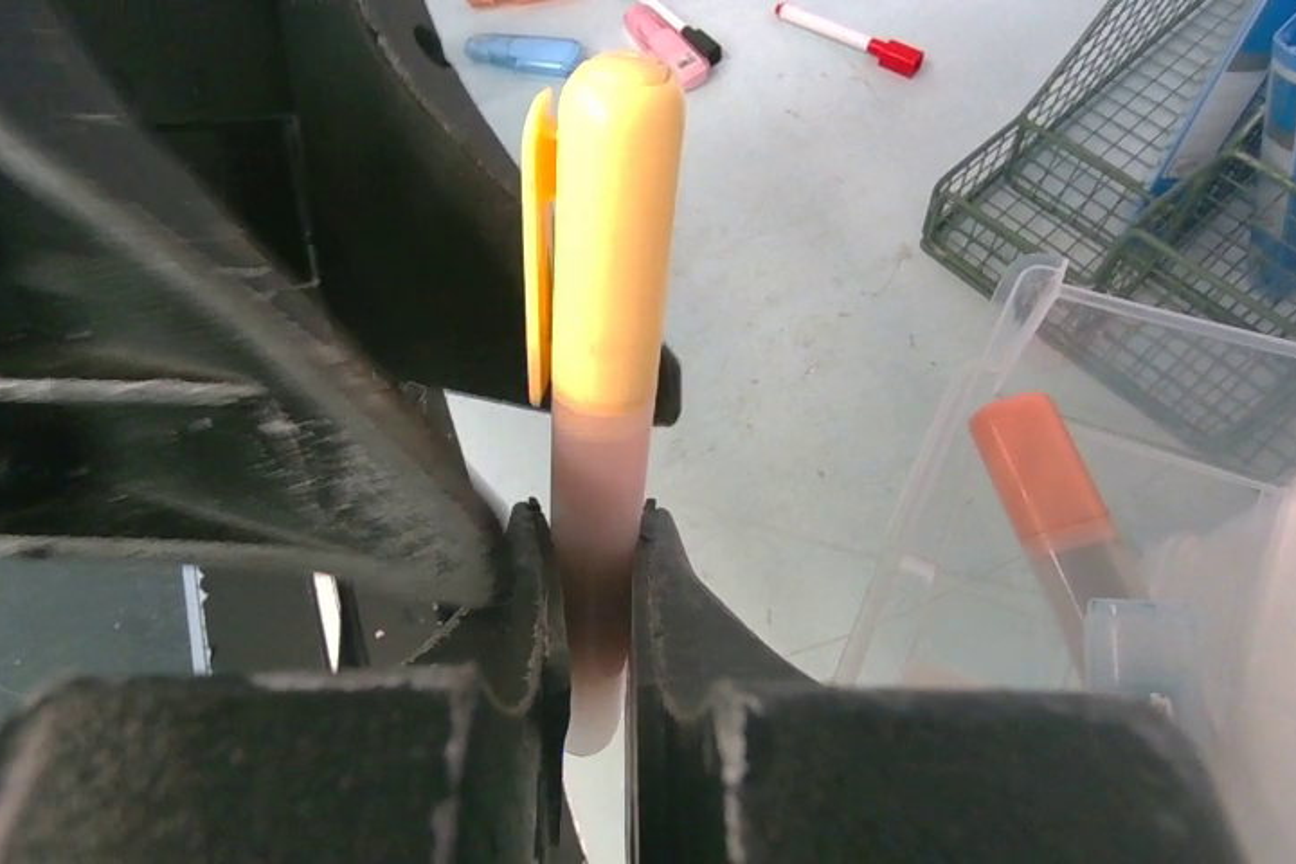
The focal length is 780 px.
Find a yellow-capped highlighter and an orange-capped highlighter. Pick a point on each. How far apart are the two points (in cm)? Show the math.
Yellow-capped highlighter: at (605, 144), depth ≈ 8.0 cm
Orange-capped highlighter: at (1039, 476), depth ≈ 21.2 cm
Gap in the image plane ≈ 12.6 cm
Depth gap = 21.2 - 8.0 = 13.2 cm
Distance = sqrt(gap in the image plane^2 + depth gap^2) = sqrt(12.6^2 + 13.2^2) = 18.2 cm
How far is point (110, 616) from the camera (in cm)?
41.0
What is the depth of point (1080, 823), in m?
0.030
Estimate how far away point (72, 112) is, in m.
0.084
